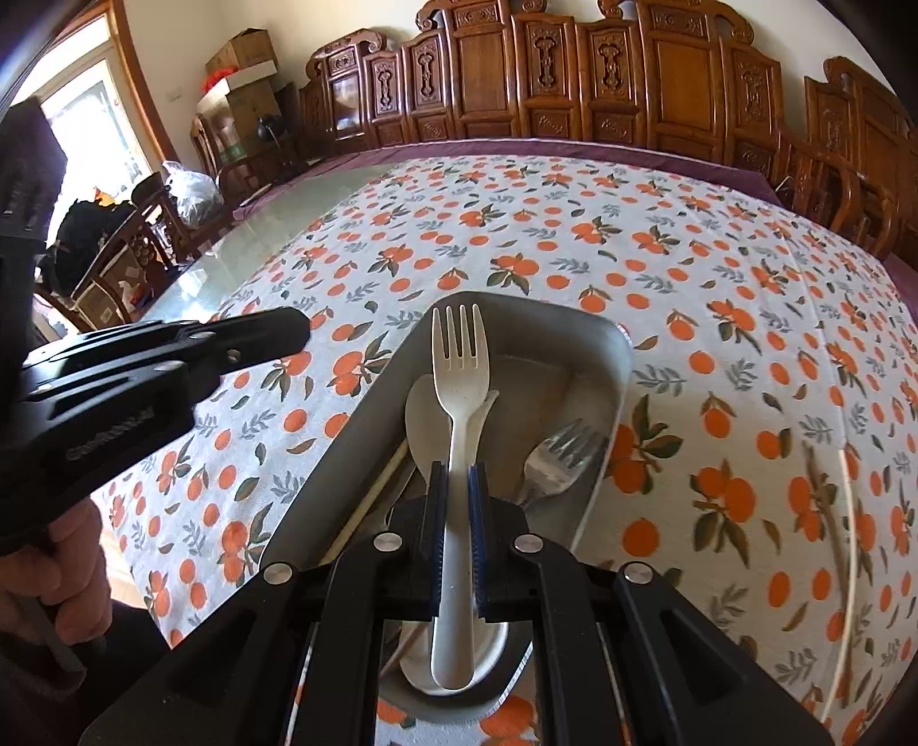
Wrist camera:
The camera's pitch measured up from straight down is 41 degrees.
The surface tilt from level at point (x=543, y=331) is 87 degrees.
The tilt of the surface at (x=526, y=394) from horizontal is 2 degrees.
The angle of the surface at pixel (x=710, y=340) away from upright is 90 degrees.
